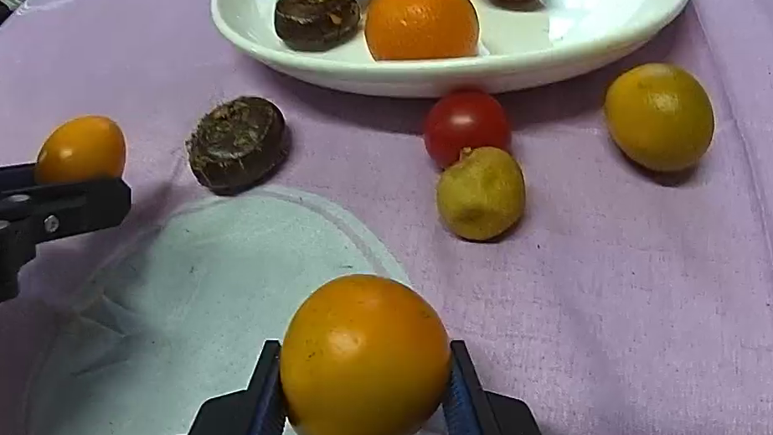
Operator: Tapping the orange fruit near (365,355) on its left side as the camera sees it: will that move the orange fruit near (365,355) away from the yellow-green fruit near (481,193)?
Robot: No.
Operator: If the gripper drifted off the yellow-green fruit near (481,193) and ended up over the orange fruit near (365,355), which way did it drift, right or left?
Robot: Left.
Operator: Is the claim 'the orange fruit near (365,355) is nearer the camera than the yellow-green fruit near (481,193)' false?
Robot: No.
